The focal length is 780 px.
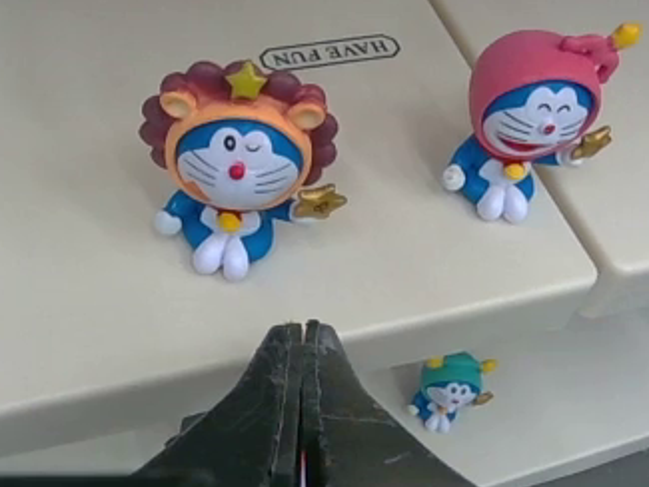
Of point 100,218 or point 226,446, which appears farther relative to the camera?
point 100,218

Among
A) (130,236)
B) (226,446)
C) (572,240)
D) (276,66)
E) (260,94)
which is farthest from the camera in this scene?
(276,66)

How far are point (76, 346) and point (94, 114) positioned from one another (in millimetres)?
66

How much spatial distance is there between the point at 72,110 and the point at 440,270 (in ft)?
0.325

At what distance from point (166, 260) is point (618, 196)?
0.120 metres

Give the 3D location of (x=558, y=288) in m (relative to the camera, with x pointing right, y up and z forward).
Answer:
(0.056, -0.011, 0.188)

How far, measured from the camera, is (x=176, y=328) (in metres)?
0.162

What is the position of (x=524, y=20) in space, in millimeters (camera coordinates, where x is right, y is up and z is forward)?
(63, 71, 250)

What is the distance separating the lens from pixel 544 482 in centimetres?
39.5

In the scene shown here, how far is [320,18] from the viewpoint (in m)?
0.232

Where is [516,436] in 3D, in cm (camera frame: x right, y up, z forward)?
(9.5, -9.6, 39.2)

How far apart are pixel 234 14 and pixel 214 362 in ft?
0.372

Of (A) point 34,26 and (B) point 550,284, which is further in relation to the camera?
(A) point 34,26

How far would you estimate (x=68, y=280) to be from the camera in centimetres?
16.5

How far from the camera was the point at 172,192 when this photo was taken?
0.184 m

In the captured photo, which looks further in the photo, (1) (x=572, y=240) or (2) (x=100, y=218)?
(1) (x=572, y=240)

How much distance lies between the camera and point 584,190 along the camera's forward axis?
208 mm

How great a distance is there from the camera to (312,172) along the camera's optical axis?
160 millimetres

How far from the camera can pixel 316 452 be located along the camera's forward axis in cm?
8.7

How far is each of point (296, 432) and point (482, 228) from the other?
4.34 inches

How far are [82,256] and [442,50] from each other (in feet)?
0.405

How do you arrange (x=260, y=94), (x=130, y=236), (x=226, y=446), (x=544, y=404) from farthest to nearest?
(x=544, y=404) > (x=130, y=236) > (x=260, y=94) > (x=226, y=446)

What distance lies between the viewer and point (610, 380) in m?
0.418
